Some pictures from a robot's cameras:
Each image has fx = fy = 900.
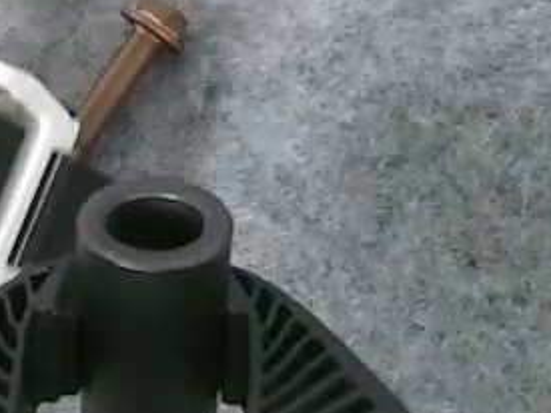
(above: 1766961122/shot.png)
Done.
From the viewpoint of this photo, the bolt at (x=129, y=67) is 252 millimetres away.
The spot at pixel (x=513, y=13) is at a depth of 236 millimetres.
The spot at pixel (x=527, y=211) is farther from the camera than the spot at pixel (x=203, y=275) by 106 millimetres.
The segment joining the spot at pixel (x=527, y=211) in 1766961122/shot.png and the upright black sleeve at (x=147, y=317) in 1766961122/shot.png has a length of 131 millimetres.
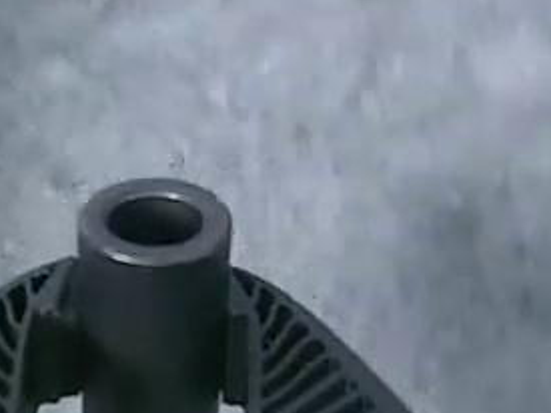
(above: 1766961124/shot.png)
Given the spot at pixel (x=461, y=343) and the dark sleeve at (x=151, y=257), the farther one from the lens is the spot at pixel (x=461, y=343).
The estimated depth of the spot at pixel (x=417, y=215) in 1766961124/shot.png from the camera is 230 millimetres.
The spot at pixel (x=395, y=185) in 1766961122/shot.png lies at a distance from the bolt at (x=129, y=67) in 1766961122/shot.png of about 82 millimetres.
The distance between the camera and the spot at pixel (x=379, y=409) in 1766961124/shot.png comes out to 99 millimetres.
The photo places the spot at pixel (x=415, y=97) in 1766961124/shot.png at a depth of 241 millimetres.
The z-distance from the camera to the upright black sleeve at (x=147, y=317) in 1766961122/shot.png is 115 millimetres.
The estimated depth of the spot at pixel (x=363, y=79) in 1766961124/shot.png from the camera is 246 millimetres.
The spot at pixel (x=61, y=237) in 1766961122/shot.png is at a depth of 184 millimetres.
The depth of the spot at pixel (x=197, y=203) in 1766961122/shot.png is 124 millimetres.
